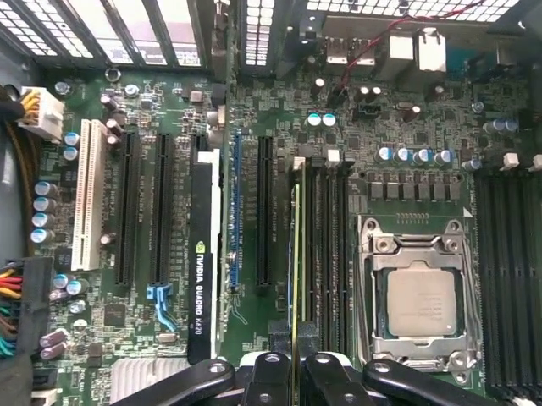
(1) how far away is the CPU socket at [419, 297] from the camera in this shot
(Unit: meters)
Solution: 0.203 metres.
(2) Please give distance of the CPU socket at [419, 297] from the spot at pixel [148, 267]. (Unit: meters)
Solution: 0.164 metres or so.
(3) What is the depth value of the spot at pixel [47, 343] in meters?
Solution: Maybe 0.179 metres.
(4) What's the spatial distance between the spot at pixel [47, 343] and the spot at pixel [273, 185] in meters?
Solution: My estimate is 0.153 metres.
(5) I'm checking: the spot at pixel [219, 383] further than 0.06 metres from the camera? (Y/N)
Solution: Y
